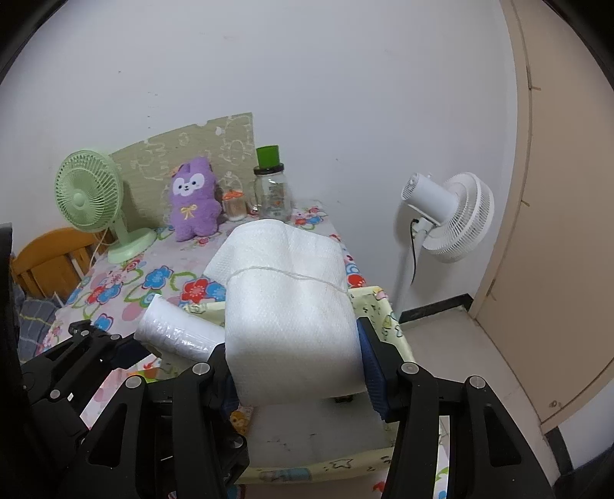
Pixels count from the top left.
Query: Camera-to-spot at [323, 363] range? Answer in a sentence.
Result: The depth is 87 millimetres.
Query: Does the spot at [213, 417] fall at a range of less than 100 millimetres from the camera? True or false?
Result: true
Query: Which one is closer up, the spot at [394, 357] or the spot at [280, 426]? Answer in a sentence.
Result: The spot at [394, 357] is in front.
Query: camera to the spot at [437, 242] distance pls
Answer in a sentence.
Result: The depth is 598 millimetres.
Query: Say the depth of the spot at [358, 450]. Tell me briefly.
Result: Around 160 millimetres.
